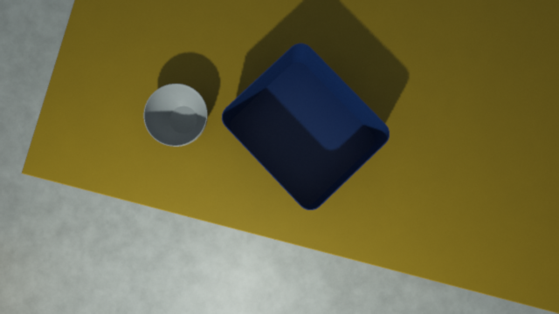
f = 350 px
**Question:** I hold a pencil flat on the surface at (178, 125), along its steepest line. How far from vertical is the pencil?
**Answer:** 90 deg

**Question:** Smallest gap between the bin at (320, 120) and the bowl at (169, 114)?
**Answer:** 32 mm

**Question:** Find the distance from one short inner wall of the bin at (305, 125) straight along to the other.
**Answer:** 222 mm

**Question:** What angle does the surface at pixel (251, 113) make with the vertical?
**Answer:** 90 deg

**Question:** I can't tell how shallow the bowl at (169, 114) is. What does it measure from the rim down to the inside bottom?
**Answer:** 51 mm

